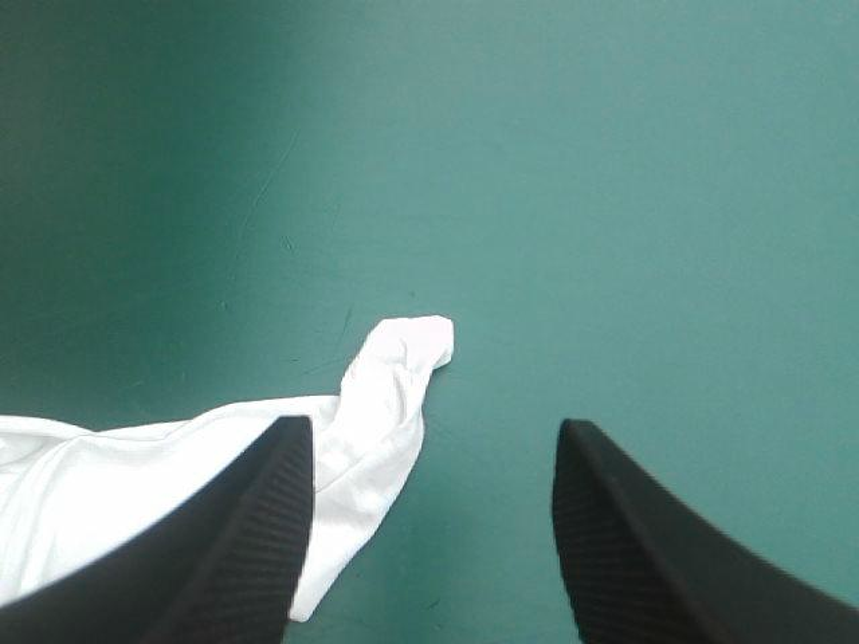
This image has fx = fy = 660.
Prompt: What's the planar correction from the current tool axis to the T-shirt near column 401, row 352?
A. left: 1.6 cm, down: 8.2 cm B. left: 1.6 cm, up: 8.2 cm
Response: A.

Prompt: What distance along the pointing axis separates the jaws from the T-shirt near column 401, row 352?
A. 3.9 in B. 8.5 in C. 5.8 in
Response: B.

